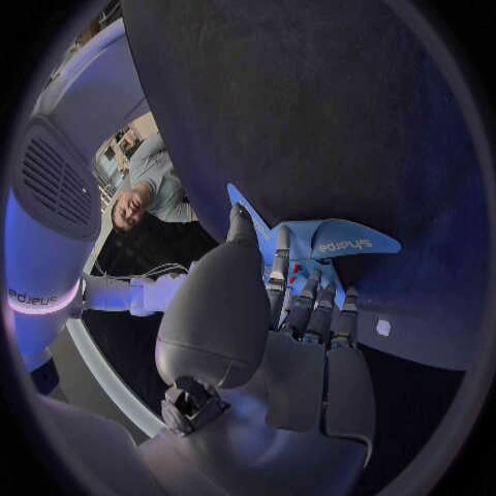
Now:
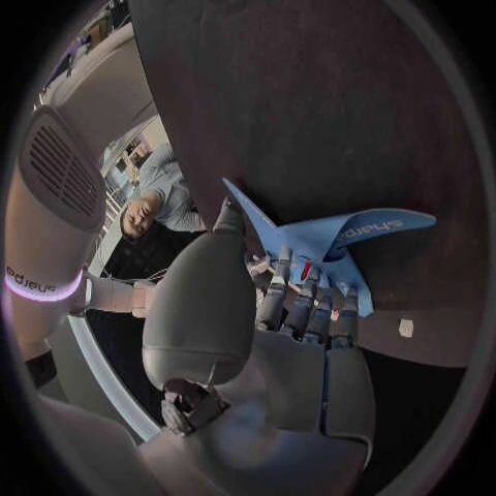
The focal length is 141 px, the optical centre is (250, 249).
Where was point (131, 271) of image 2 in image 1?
[123, 262]
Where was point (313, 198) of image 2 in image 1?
[302, 212]
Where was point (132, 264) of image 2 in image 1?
[124, 255]
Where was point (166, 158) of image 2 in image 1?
[157, 148]
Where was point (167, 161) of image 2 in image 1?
[158, 151]
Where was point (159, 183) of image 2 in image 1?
[150, 174]
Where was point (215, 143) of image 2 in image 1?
[210, 150]
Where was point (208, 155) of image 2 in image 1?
[203, 159]
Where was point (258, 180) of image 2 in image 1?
[252, 189]
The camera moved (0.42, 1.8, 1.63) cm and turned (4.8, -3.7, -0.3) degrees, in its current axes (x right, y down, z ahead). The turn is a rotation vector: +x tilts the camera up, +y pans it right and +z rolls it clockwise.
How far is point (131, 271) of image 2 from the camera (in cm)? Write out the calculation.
Match in image 1: (123, 262)
Lens distortion: too large to triangulate
Depth ≈ 107.7 cm
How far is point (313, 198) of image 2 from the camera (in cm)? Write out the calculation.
Match in image 1: (302, 212)
Lens distortion: too large to triangulate
Depth ≈ 11.5 cm
